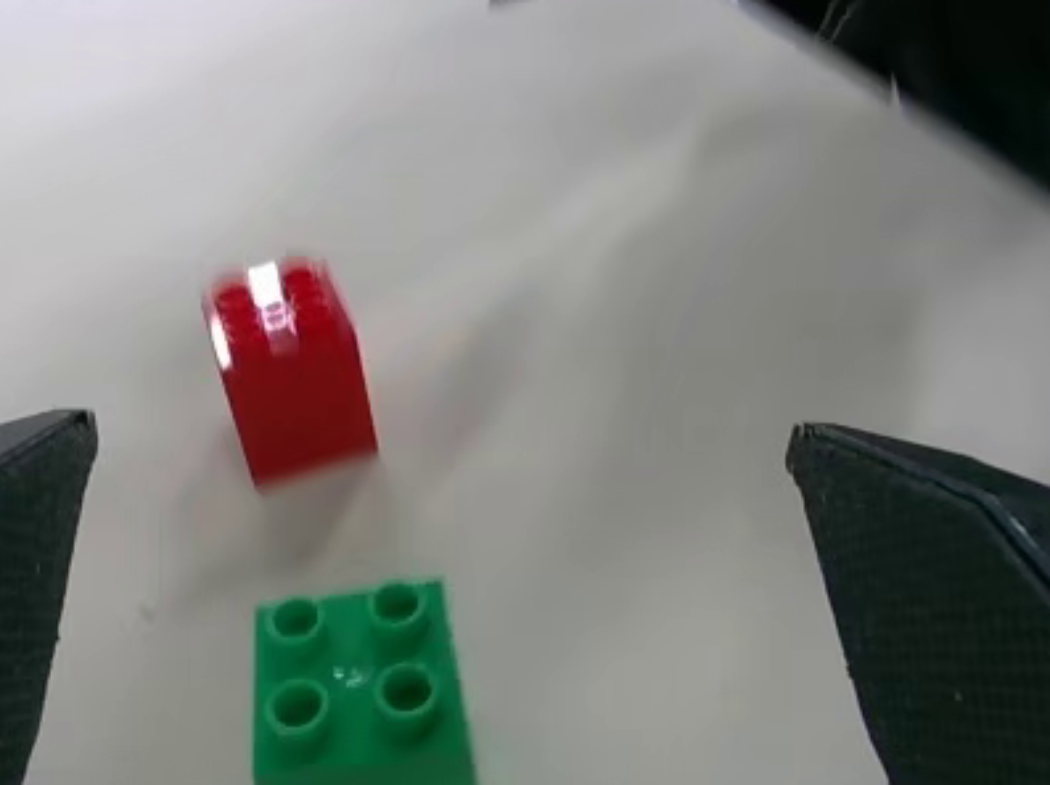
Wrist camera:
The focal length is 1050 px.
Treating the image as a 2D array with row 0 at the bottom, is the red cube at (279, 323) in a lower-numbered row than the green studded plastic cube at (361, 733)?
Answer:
No
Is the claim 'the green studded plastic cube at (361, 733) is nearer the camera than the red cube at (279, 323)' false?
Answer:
No
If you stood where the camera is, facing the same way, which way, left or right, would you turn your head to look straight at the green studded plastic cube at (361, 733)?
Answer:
Left
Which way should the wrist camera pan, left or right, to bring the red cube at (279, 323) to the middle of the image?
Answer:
Left
